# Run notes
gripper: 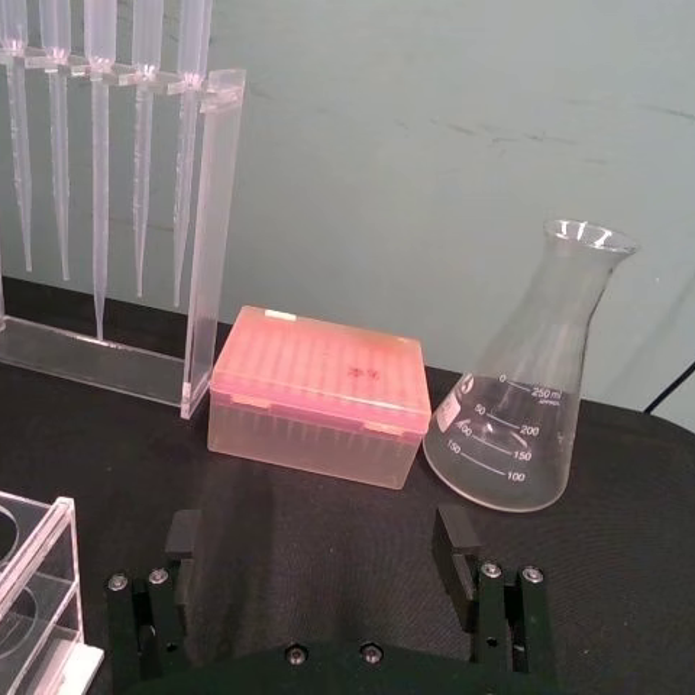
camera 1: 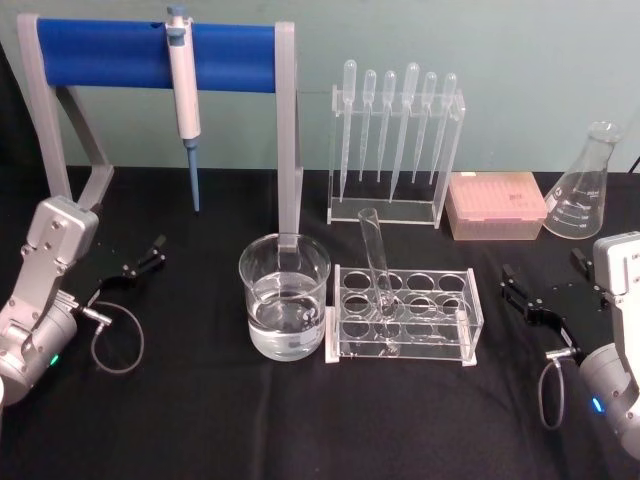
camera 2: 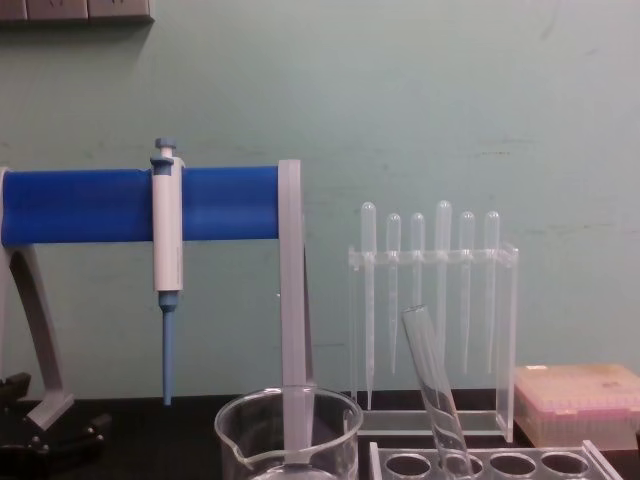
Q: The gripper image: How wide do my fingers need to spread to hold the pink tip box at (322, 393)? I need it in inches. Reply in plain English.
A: In reality, the pink tip box at (322, 393) is 4.5 inches wide.
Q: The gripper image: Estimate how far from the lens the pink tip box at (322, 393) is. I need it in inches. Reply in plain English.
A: The pink tip box at (322, 393) lies at roughly 11.7 inches from the camera.
